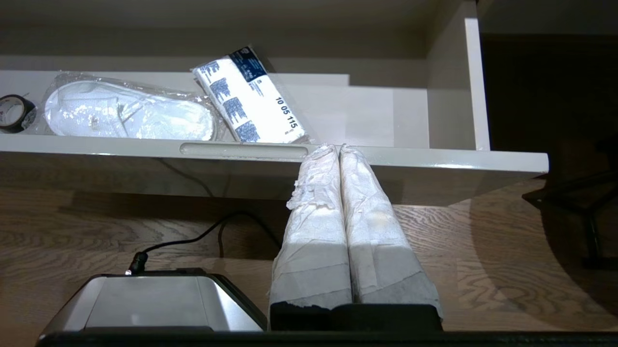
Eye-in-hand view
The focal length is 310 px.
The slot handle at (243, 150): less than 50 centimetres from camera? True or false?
True
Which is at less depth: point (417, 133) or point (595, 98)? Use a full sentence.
Between point (417, 133) and point (595, 98), the lens is nearest to point (417, 133).
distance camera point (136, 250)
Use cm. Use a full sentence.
Point (136, 250) lies at roughly 86.7 centimetres from the camera.
